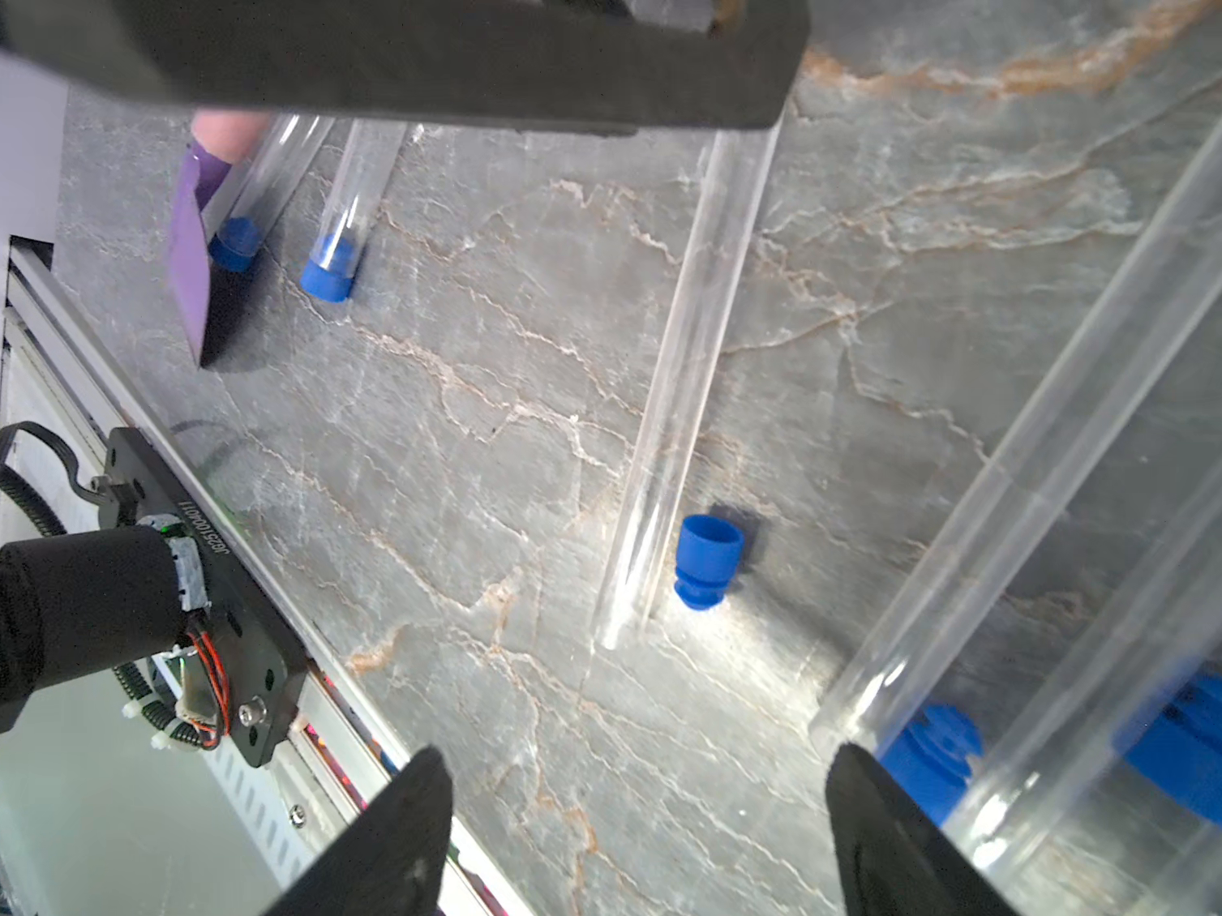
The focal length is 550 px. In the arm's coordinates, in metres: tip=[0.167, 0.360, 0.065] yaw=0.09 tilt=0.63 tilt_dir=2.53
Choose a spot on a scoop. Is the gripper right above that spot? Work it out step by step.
Scoop: at (194, 243)
Going straight down, the gripper lands at: (743, 664)
Gap right in the picture ≈ -0.219 m
Gap up in the picture ≈ 0.127 m
Picture right, in the arm's axes = (cos(yaw), sin(yaw)) = (cos(0.09), sin(0.09)) = (0.996, 0.090)
Picture up, in the arm's axes = (-sin(yaw), cos(yaw)) = (-0.090, 0.996)
Move = gap right × picture right + gap up × picture up = -0.219 × (0.996, 0.090) + 0.127 × (-0.090, 0.996) = (-0.230, 0.107) m
New position = tip + move = (0.167, 0.360) + (-0.230, 0.107) = (-0.063, 0.467) m
Distance to move = √((-0.230)² + 0.107²) = 0.254 m
Lined up (within 0.02 m)? 0.254 ≥ 0.02, so no
